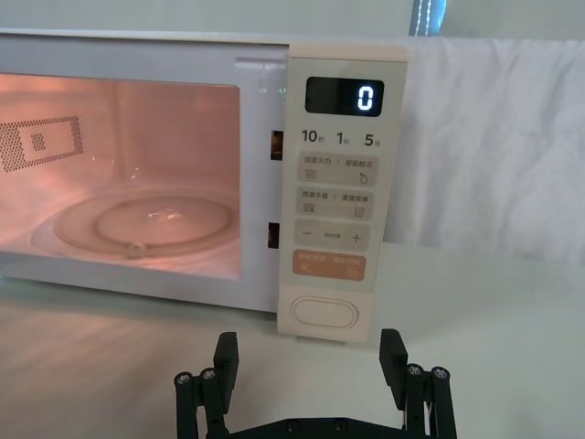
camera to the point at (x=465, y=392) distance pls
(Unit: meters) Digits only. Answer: 0.287
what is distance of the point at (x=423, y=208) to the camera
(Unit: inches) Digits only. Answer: 23.1
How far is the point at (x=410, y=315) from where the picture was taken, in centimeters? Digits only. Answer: 37.8
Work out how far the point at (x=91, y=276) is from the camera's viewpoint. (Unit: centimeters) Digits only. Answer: 35.3
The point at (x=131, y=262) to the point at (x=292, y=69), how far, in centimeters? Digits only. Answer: 23.6
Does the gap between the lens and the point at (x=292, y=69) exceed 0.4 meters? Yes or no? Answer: no
